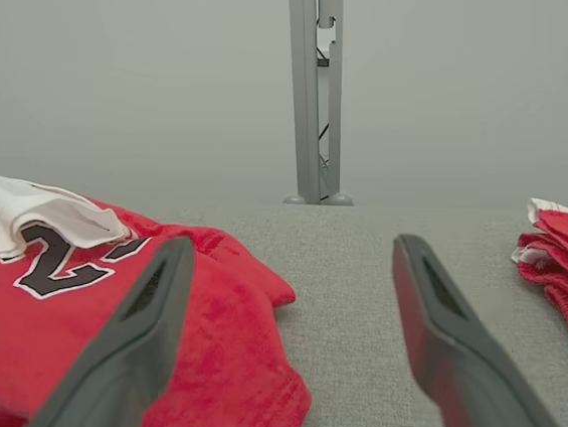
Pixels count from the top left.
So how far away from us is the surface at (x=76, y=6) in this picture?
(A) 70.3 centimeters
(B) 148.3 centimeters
(A) 70.3 centimeters
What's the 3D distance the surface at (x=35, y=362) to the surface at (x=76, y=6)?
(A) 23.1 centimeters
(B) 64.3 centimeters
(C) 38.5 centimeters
(B) 64.3 centimeters
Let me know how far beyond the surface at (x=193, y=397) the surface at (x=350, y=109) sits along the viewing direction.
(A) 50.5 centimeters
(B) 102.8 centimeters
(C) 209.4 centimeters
(A) 50.5 centimeters
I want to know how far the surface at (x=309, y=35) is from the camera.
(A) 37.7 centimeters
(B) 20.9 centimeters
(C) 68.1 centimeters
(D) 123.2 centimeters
(C) 68.1 centimeters
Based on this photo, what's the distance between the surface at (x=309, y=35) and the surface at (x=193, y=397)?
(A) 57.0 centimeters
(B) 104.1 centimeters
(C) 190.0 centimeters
(A) 57.0 centimeters
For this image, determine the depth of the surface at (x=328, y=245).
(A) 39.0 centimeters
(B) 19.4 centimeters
(A) 39.0 centimeters
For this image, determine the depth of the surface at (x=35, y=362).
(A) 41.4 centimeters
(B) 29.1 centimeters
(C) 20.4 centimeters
(C) 20.4 centimeters
